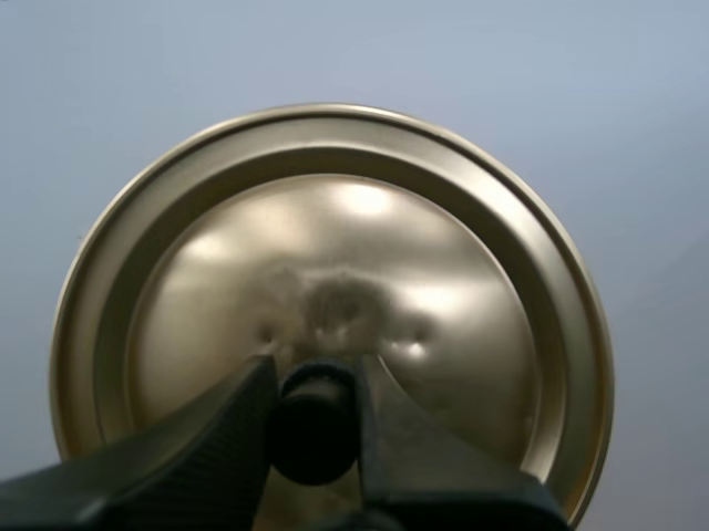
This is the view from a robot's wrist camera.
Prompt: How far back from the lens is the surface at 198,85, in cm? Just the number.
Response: 46.4

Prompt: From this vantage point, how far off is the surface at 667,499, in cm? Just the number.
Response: 56.5

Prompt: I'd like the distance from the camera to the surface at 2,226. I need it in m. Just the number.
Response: 0.468

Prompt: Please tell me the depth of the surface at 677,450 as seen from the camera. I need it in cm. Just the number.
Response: 55.5

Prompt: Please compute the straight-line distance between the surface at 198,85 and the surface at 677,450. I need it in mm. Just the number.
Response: 737

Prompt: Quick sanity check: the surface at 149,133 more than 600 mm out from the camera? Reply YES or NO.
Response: NO

